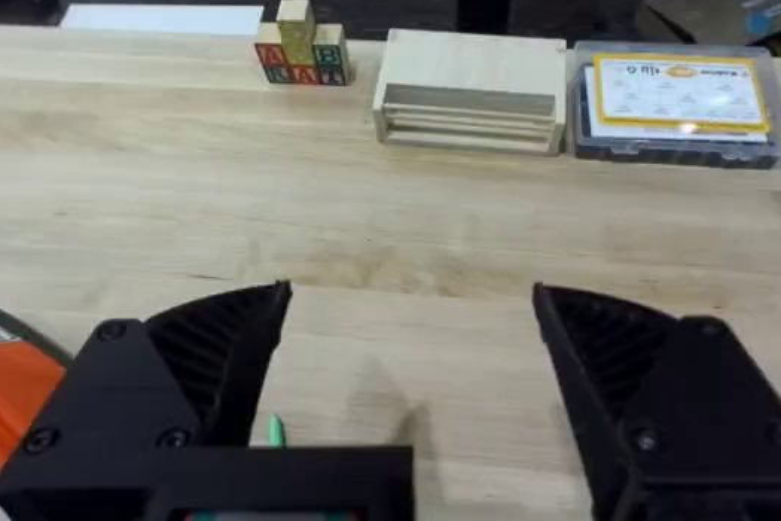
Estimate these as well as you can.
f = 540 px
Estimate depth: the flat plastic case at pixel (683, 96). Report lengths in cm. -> 53.6 centimetres
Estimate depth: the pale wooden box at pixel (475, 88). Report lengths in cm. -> 53.5 centimetres
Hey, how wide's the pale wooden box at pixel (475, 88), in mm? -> 120 millimetres
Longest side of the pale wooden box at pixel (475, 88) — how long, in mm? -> 183 millimetres
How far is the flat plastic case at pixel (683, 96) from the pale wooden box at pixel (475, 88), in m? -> 0.206 metres
